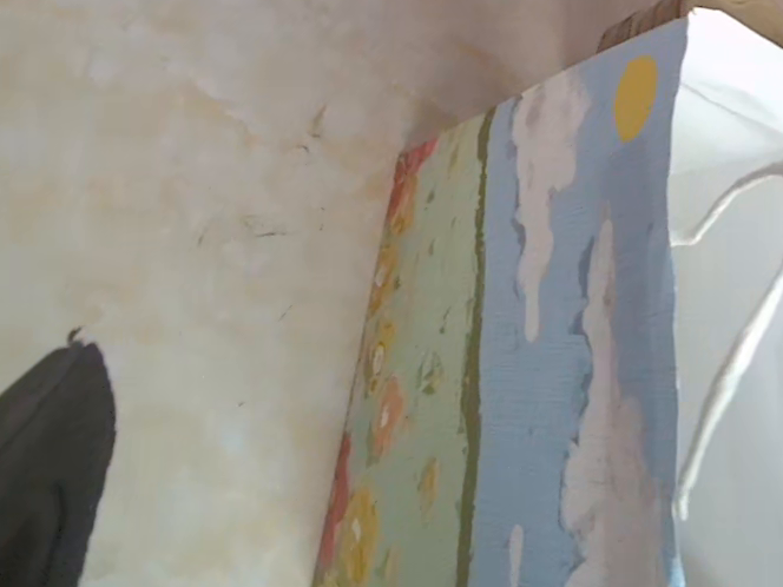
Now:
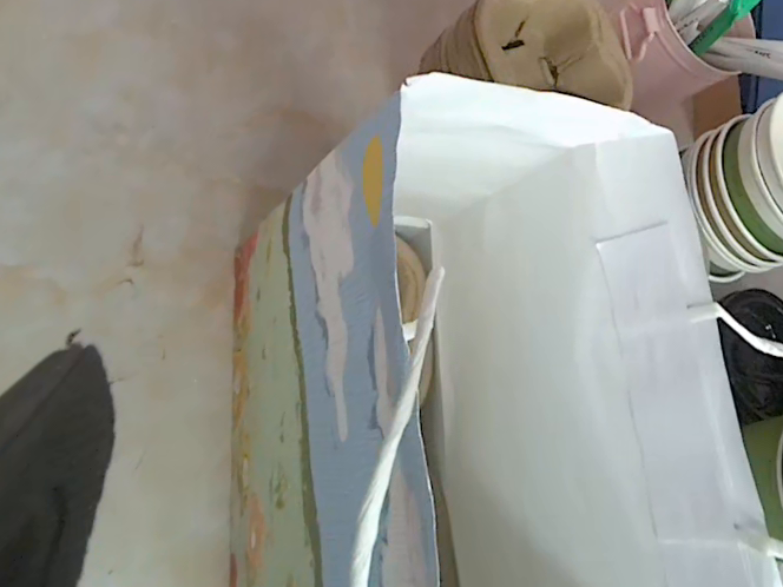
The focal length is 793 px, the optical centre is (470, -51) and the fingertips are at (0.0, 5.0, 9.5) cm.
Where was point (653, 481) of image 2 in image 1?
out of view
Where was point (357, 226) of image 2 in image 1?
[590, 143]
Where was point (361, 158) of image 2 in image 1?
[615, 78]
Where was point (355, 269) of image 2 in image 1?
[576, 183]
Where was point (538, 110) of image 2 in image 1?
out of view
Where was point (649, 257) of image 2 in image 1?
out of view
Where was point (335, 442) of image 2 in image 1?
[517, 341]
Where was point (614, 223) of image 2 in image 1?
out of view
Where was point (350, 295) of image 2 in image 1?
[565, 206]
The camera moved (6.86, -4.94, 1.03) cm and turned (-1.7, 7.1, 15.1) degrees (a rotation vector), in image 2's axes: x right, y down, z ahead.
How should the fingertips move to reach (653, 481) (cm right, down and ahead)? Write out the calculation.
In image 1: out of view, so can't triangulate
Depth by eye: about 30.8 cm
Right of the camera: about 7.1 cm
Down from the camera: about 19.4 cm
From the fingertips = (right, down, depth) - fingertips = (7.1, 19.4, 30.8) - (0.0, 5.0, 9.5) = (7.1, 14.4, 21.3) cm
Is that point where the fingertips would close? no
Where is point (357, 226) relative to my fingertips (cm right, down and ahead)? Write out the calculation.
In image 1: (590, 143)
Lens distortion: small
Without the rotation = (590, 143) rotated by (1.7, -7.1, -15.1) degrees = (534, 92)
Parallax in x = 534 - 357 = 177 px
Pixels from centre = 534 - 470 = 64 px
Depth = (focal length * move right - pixels from centre * move ahead) / parallax = (793 * 6.86 - 64 * 1.03) / 177 = (5439.98 - 65.92) / 177 = 5374.06 / 177 = 30.4 cm
Right of the camera: about -4.3 cm
Down from the camera: about 10.0 cm
From the fingertips = (right, down, depth) - fingertips = (-4.3, 10.0, 30.4) - (0.0, 5.0, 9.5) = (-4.3, 5.0, 20.9) cm
Is that point where the fingertips would close? no
